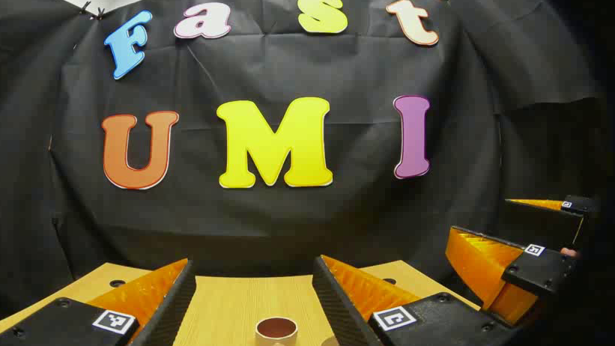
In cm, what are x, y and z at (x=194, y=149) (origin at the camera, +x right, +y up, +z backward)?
(-32.9, 7.8, -63.5)

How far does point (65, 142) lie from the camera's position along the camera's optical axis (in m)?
0.468

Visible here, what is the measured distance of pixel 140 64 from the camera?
2.036 ft

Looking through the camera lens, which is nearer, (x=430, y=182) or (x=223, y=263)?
(x=223, y=263)

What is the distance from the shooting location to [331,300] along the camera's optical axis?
0.114 m

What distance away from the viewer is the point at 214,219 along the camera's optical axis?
0.631 metres

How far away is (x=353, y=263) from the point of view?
725 mm

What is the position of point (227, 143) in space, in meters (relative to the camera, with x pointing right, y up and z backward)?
(-0.229, 0.097, -0.650)

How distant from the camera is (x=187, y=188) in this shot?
0.621m

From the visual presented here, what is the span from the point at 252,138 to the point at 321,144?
0.663 feet

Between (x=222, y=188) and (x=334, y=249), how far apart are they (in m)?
0.403

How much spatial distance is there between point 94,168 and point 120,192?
0.438 ft

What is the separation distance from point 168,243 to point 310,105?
2.107ft

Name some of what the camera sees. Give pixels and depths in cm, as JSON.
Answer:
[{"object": "worktop", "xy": [229, 338], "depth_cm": 34.7}, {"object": "cup", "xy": [276, 335], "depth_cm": 32.0}]

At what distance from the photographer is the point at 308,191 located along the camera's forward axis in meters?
0.686

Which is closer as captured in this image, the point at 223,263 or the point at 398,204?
the point at 223,263

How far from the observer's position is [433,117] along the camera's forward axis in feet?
2.414
